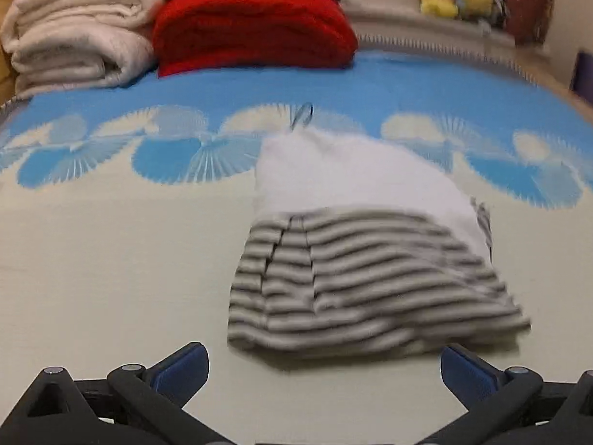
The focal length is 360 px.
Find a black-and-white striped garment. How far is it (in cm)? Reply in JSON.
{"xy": [327, 282], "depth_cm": 29.9}
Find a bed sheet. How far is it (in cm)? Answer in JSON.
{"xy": [101, 219], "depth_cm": 42.4}
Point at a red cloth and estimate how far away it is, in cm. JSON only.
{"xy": [228, 24], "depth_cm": 76.9}
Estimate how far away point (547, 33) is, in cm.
113.3
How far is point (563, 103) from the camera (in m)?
0.965
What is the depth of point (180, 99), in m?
0.727
